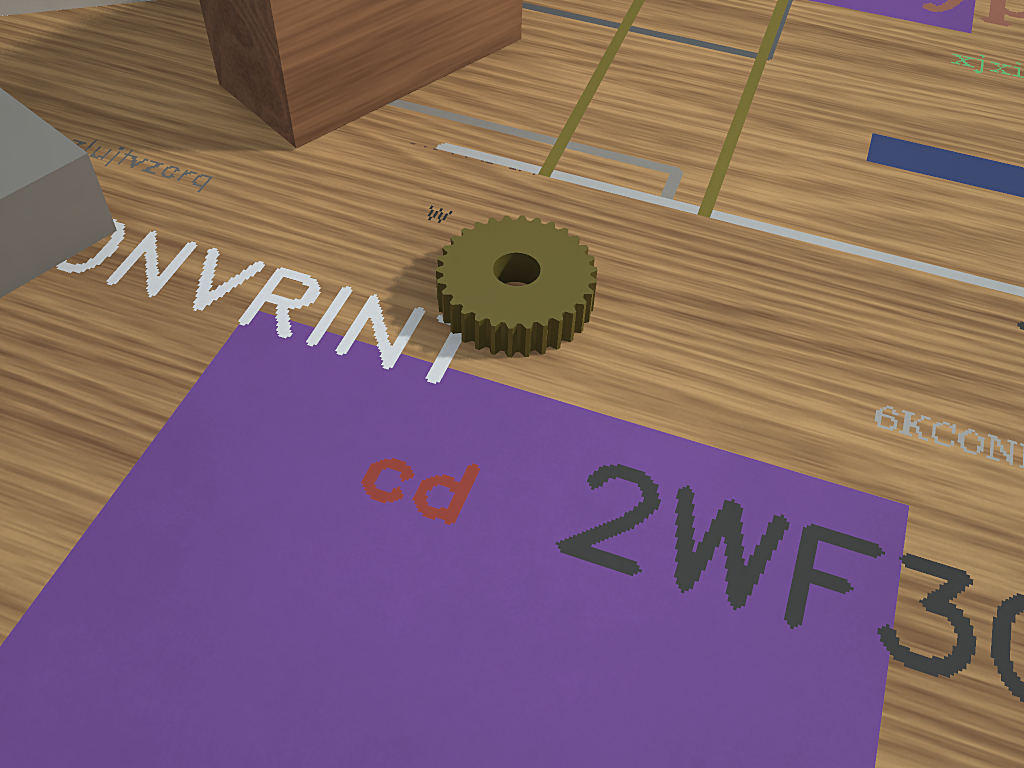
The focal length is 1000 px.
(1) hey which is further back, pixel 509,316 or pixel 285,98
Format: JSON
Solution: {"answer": "pixel 285,98"}
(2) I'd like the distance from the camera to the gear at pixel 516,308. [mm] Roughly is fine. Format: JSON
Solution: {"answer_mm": 223}
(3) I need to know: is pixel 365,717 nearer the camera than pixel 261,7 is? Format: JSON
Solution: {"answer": true}
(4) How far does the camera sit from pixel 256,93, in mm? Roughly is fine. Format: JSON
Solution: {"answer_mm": 272}
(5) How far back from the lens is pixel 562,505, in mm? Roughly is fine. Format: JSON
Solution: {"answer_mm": 202}
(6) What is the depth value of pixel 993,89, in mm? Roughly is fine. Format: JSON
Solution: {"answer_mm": 298}
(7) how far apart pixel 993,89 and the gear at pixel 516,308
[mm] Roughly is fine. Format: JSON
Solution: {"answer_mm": 177}
